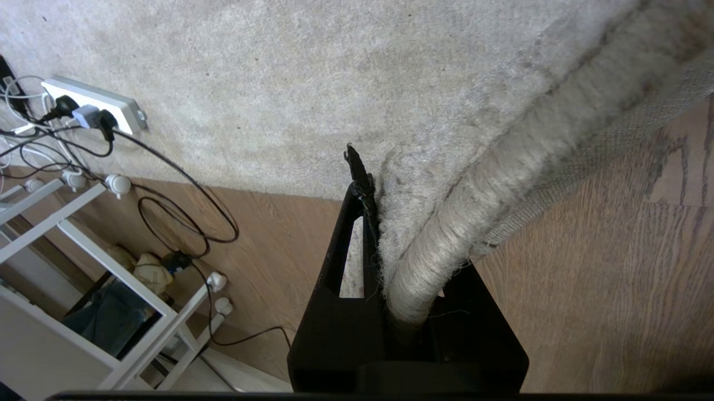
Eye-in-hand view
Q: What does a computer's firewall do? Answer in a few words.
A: Blocks unwanted network traffic
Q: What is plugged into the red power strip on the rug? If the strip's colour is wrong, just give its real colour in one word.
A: White
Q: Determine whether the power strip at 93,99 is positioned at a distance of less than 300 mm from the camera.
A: No
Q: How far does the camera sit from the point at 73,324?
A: About 1197 mm
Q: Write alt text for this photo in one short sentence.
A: A black gripper lifts the edge of a light-coloured carpet off a wooden floor, with cables and a white rack nearby.
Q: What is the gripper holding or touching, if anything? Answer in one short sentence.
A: The gripper is holding the folded edge of a pale rug.
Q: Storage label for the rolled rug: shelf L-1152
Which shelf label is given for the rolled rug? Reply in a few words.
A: Shelf L-1152
